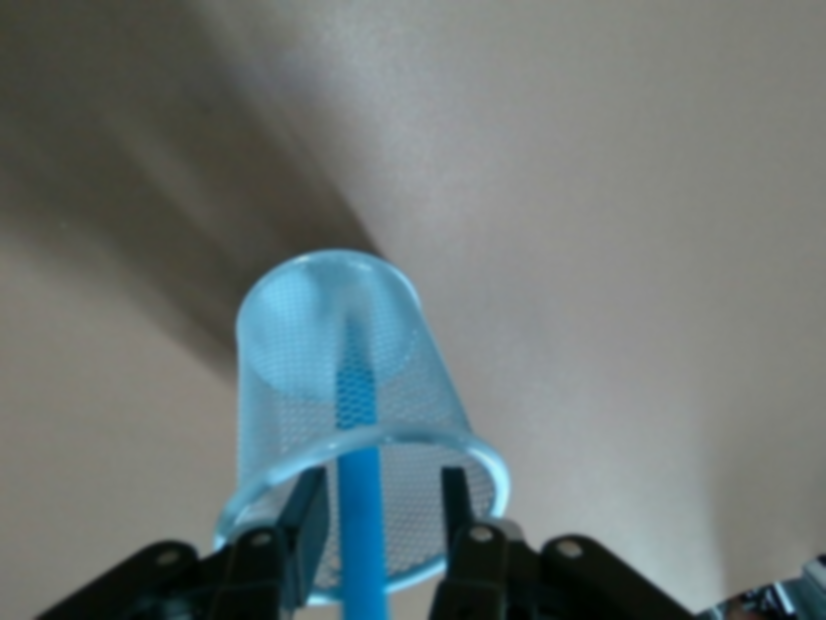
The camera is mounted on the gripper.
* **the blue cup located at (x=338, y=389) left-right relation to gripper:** Left.
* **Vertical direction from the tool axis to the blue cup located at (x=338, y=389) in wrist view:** Up.
